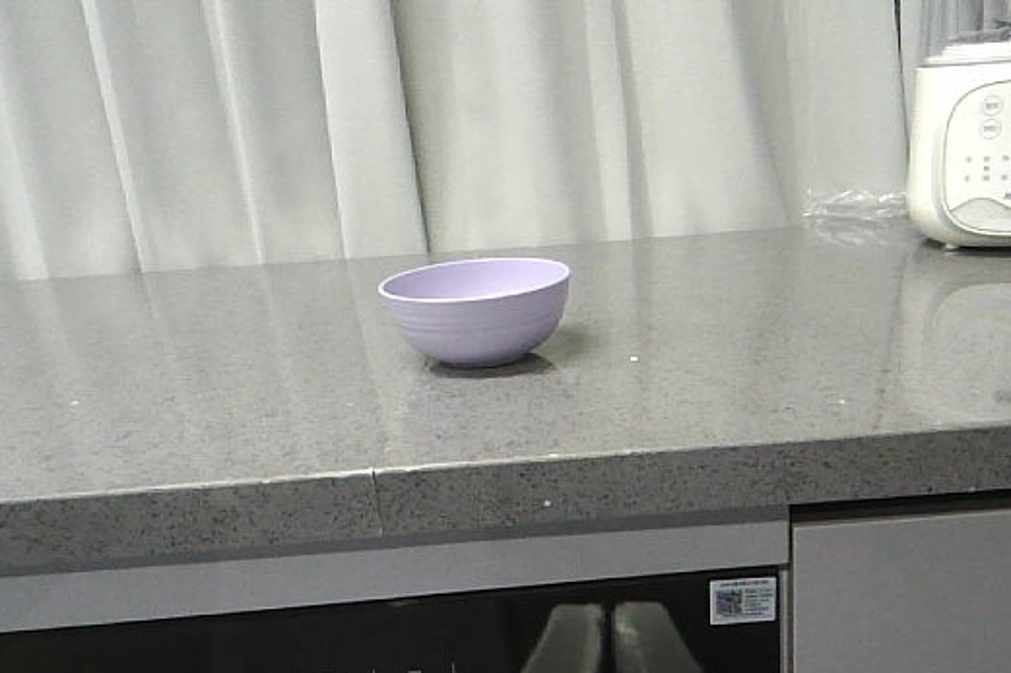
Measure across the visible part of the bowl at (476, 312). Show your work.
Physical size: about 11.2 cm
Edge pixels: (392, 312), (561, 312)
Size in pixels = 561 - 392 = 169 px
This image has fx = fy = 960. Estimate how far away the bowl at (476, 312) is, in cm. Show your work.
Depth = focal length * physical size / size in pixels = 960 * 11.2 / 169 = 63.6 cm
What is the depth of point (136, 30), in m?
1.018
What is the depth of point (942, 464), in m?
0.522
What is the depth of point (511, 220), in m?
1.109
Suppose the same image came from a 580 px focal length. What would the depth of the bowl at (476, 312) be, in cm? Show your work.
Depth = focal length * physical size / size in pixels = 580 * 11.2 / 169 = 38.4 cm
